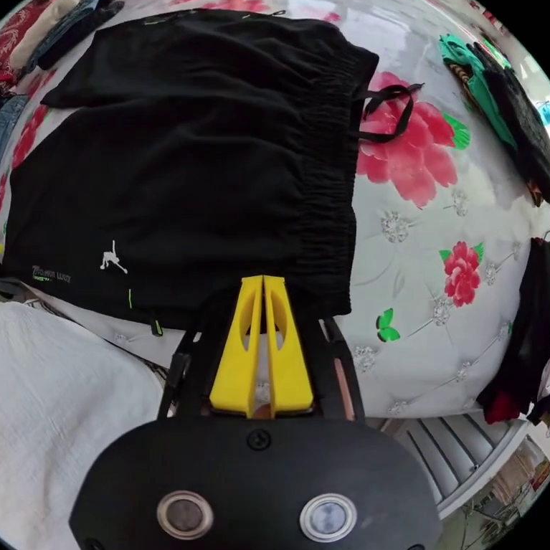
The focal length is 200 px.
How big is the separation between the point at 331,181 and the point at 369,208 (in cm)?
4.6

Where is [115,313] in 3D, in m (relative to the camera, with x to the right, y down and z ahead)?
(-0.174, 0.042, 0.173)

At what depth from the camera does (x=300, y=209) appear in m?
0.164

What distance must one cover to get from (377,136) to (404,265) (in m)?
0.134

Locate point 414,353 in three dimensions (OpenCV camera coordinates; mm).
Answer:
(159, 84, 186)

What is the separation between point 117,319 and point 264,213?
0.669 ft

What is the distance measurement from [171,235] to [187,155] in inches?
2.96

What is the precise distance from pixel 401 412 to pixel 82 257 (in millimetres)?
446

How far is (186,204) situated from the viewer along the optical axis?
0.158 meters

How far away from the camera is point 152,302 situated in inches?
6.59

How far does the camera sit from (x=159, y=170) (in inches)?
5.99

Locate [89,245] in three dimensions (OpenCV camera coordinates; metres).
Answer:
(-0.206, -0.036, 0.162)

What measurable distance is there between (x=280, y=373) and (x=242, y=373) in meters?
0.014

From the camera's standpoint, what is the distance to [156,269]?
164 millimetres

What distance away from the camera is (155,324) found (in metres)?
0.169

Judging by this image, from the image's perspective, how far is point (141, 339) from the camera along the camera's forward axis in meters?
0.187

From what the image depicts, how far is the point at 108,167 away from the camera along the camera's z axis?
15.0cm

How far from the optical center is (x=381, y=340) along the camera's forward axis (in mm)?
183
